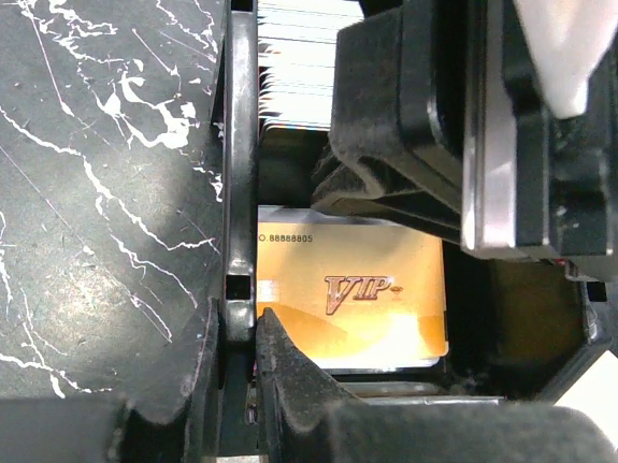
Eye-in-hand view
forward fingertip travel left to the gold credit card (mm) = 30
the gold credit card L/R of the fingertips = right
